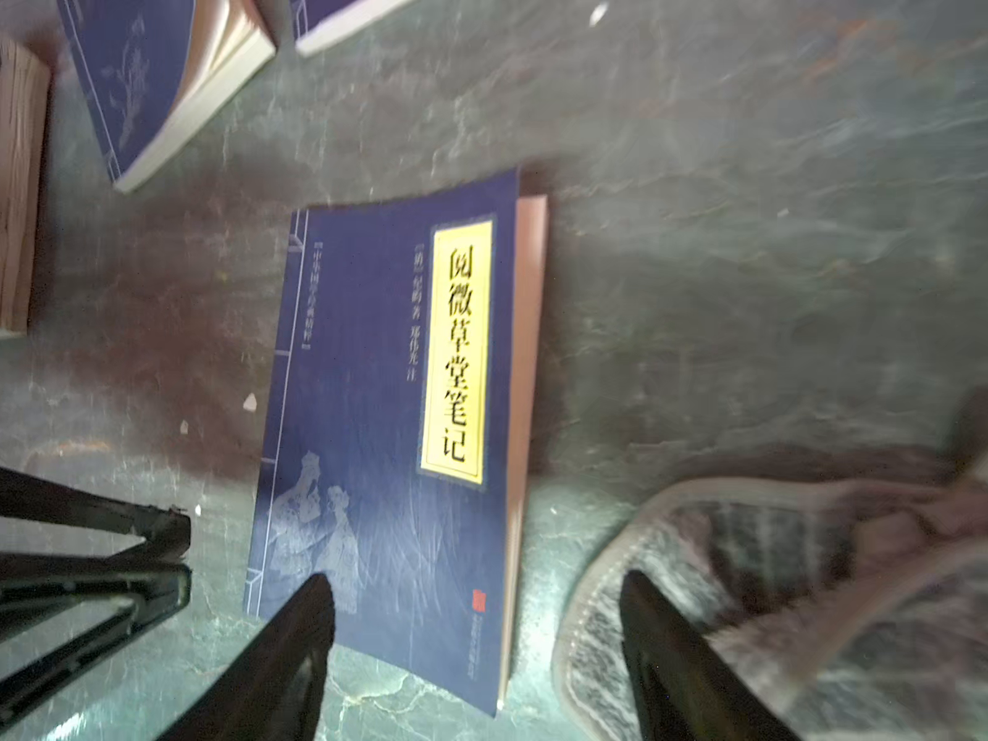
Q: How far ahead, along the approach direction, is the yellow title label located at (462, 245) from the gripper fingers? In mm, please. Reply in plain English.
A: The forward offset of the yellow title label located at (462, 245) from the gripper's fingertips along the tool axis is 108 mm.
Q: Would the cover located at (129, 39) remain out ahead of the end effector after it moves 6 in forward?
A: yes
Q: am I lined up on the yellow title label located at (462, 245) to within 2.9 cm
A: no
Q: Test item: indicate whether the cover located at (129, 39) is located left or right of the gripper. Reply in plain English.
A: The lateral correction needed for the cover located at (129, 39) is to the left.
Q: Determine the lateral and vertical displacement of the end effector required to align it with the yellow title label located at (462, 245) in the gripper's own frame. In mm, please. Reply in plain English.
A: In the end effector's frame, pointing the fingers straight at the yellow title label located at (462, 245) calls for a shift of 6 mm to the left and 53 mm up.
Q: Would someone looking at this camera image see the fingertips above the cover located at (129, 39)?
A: No.
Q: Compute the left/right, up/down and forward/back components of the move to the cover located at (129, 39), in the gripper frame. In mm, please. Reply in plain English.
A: The fingertips will meet the cover located at (129, 39) after a gripper-frame move of 221 mm to the left, 143 mm up and 256 mm forward.
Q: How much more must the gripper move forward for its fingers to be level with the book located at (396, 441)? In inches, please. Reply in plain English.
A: The forward offset of the book located at (396, 441) from the gripper's fingertips along the tool axis is 3.4 in.
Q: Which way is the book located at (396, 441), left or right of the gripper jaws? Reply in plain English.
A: Horizontally, the book located at (396, 441) is offset from the gripper to the left.
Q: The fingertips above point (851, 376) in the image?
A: No.
